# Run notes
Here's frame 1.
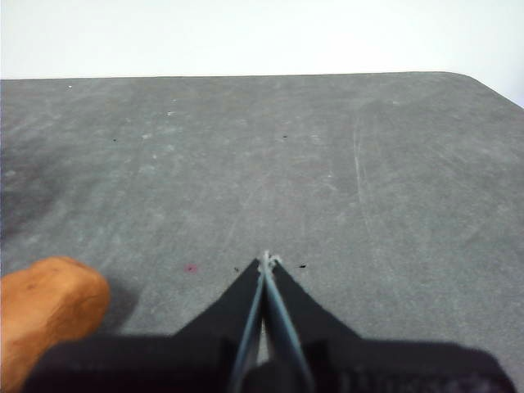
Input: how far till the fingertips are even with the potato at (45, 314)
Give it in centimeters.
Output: around 4.7 cm
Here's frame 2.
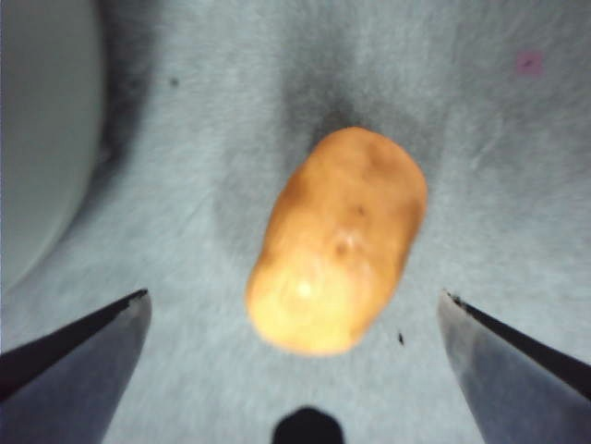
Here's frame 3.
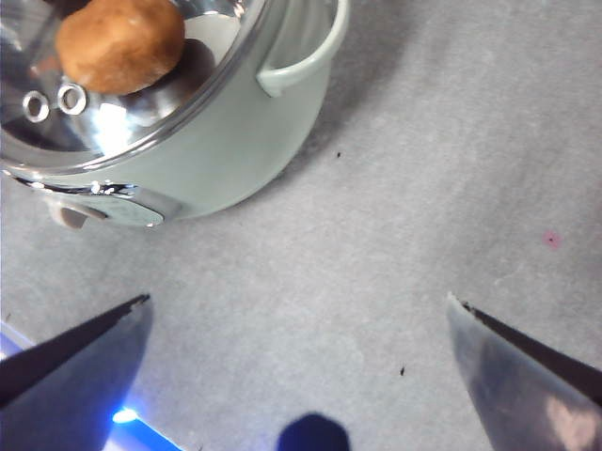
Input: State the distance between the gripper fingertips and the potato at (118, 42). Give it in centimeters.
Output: around 23.8 cm
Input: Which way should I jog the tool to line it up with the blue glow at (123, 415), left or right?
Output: left
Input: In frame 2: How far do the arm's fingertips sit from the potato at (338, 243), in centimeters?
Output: around 2.6 cm
